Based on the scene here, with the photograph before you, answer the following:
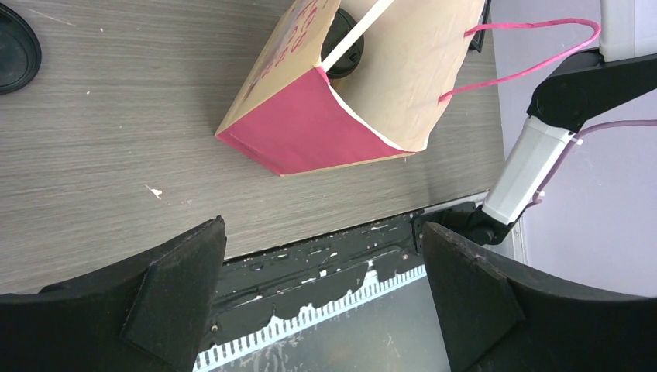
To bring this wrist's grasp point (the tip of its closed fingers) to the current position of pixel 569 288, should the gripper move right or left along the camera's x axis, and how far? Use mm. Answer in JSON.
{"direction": "right", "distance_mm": 56}

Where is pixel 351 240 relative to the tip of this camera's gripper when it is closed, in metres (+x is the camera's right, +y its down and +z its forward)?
(0.041, 0.069, 0.407)

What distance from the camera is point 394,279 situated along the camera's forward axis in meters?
0.608

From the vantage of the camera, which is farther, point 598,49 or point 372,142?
point 598,49

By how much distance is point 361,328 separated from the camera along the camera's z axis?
1.845 ft

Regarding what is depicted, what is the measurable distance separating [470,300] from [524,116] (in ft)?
2.775

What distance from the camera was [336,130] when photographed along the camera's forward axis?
26.6 centimetres

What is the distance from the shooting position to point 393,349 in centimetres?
60.2

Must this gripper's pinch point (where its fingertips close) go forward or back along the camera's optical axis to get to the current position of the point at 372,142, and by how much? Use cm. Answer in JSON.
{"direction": "forward", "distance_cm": 10.4}

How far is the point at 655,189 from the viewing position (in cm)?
64.0

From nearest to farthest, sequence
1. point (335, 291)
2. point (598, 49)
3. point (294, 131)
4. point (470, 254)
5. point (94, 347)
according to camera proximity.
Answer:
point (94, 347)
point (470, 254)
point (294, 131)
point (598, 49)
point (335, 291)

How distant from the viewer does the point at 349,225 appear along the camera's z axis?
0.557 m

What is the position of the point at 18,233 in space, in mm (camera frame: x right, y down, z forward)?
(-307, 45, 327)

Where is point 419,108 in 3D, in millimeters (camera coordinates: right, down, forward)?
(80, -69, 292)

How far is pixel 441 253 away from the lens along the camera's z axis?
125 millimetres

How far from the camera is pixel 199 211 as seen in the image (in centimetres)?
42.4

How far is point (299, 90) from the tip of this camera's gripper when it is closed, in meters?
0.129

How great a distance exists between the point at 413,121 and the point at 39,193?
376 mm

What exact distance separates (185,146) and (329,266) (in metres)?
0.278

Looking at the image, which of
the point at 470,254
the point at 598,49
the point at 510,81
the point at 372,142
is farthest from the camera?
the point at 510,81

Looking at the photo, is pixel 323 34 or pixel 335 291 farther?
pixel 335 291

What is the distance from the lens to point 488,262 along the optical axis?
0.095 meters

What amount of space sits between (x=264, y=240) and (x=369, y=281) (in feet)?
0.690

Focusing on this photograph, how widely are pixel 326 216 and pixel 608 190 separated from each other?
2.040 feet

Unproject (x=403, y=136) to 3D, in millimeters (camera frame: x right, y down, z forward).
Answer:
(64, -44, 287)

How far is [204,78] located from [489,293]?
431 millimetres

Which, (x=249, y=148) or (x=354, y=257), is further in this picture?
(x=354, y=257)
